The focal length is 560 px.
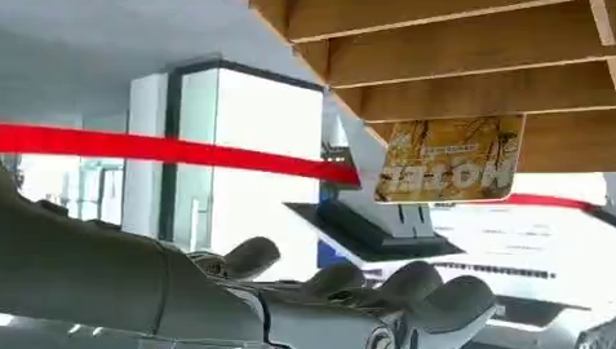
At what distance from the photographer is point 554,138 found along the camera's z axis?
20.8cm

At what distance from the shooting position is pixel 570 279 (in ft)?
22.987

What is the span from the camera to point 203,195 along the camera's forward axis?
3.417m

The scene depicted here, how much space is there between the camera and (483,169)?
190 millimetres

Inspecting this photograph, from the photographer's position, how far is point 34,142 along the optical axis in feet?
3.092

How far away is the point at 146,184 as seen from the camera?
3874 millimetres

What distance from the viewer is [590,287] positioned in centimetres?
685.6

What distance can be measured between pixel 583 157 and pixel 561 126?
0.56 inches

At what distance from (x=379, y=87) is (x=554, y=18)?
7.9 cm

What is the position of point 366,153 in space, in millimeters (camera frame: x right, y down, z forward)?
(153, -57, 1446)

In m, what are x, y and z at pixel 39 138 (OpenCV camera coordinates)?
(-0.444, -0.061, 0.949)

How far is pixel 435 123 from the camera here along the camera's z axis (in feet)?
0.698

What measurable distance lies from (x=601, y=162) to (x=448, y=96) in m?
0.060

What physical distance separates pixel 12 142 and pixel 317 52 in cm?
85.5

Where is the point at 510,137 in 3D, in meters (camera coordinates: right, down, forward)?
(0.070, -0.013, 0.189)

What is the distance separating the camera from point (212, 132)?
136.15 inches

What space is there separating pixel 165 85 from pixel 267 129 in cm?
76.1

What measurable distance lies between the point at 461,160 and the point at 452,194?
0.044 ft
